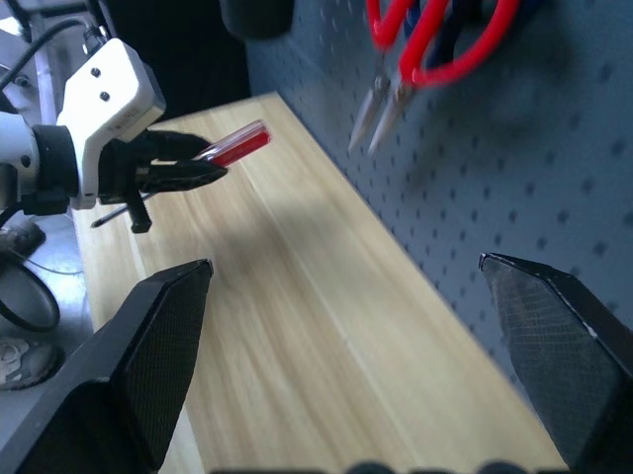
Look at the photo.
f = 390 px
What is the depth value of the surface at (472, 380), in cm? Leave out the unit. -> 31.3
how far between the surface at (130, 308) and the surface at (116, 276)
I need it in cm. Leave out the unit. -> 33.1
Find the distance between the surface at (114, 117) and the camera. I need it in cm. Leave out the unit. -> 22.9
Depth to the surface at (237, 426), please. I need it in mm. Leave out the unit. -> 291
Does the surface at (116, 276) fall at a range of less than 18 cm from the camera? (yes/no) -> No.
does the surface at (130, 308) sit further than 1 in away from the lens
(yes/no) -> Yes.
